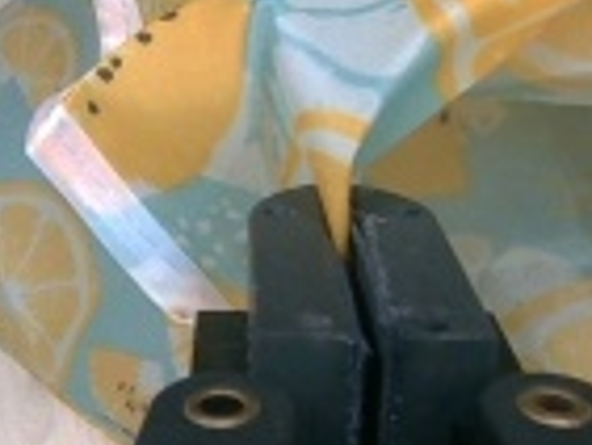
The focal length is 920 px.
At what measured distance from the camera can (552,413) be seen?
73 mm

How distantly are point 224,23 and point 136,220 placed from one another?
0.043m

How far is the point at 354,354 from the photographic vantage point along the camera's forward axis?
0.077 metres

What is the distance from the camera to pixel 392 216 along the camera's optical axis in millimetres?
99

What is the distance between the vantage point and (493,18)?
0.347ft

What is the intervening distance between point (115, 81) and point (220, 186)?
0.90 inches

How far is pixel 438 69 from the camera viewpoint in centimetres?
10.8

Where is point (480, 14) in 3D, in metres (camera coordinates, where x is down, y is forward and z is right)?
(-0.024, 0.105, 0.021)

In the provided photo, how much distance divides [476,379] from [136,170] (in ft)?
0.277

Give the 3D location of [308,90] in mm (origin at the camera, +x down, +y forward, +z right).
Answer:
(-16, 112, 1)

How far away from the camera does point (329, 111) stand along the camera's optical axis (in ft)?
0.358

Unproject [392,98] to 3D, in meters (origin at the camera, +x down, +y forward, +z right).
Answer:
(-0.014, 0.106, 0.011)

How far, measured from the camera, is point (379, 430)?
0.080m

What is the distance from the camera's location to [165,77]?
13.4 cm

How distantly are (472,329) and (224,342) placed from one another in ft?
0.085

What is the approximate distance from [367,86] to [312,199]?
0.048 ft

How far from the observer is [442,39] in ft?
0.346
